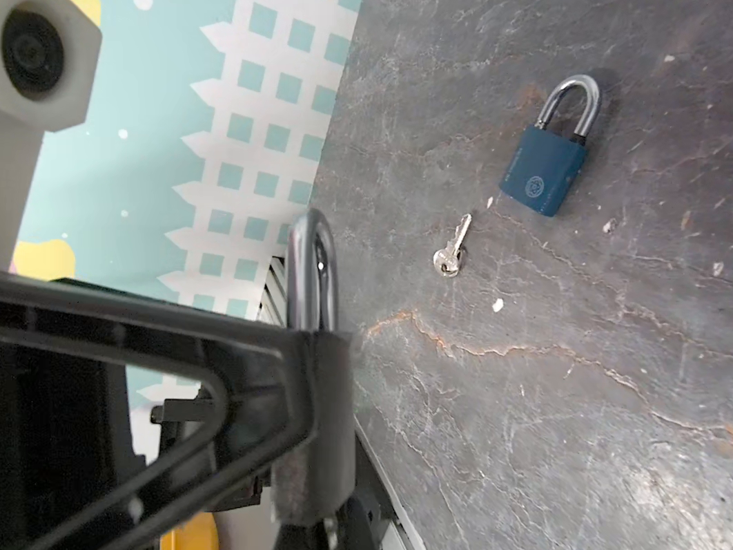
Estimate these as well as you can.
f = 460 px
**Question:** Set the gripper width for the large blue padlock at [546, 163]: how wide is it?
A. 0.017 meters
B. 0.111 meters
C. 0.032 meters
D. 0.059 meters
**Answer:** C

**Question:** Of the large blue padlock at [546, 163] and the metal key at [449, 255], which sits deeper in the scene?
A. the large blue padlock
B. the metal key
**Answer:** B

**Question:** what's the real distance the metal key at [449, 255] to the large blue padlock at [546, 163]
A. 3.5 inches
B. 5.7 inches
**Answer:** A

